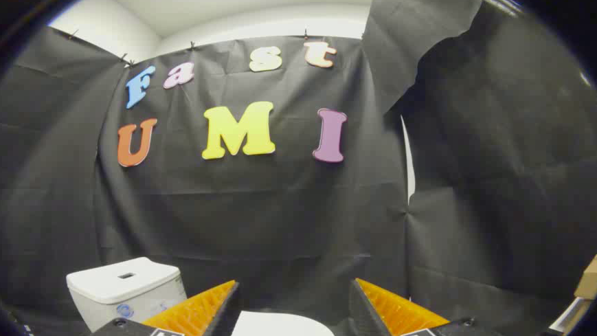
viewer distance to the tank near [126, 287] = 0.348 m
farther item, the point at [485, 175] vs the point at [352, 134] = The point at [352, 134]
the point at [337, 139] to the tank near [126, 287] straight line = 1.107 m
